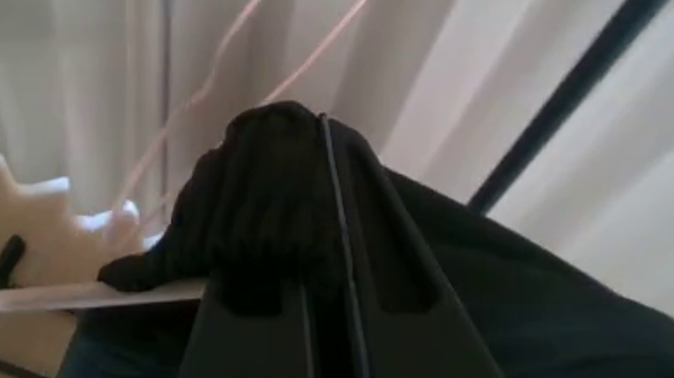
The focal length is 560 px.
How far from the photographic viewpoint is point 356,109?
101.7 cm

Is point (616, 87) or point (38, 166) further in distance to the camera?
point (38, 166)

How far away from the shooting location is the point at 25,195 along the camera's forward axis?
4.492ft

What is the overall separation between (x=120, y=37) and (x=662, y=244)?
1089 millimetres

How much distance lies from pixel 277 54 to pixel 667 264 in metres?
0.872

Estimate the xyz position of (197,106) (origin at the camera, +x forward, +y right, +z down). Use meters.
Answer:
(1.042, -0.265, -0.157)

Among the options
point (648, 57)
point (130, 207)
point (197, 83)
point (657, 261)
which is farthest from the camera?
point (130, 207)

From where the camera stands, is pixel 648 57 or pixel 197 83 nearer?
pixel 648 57

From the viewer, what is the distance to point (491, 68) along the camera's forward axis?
90.2 centimetres

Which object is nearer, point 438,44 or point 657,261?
point 438,44

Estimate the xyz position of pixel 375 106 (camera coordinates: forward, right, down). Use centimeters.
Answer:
(98.4, 6.5, -14.3)

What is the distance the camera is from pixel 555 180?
1.080 m

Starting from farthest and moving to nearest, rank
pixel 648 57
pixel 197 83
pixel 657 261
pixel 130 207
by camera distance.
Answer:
pixel 130 207 → pixel 657 261 → pixel 197 83 → pixel 648 57

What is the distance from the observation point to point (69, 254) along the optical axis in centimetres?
131.7

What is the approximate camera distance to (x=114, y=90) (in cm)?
108.5

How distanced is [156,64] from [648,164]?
84.2 centimetres

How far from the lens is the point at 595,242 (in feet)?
3.890

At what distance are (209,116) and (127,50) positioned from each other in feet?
0.652

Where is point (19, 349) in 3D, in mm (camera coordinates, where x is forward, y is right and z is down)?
(1169, -696, 356)

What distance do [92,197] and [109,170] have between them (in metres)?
0.115

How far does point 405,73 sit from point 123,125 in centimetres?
63.1

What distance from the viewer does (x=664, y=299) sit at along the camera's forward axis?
128.1 cm

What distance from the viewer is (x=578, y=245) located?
1207 mm
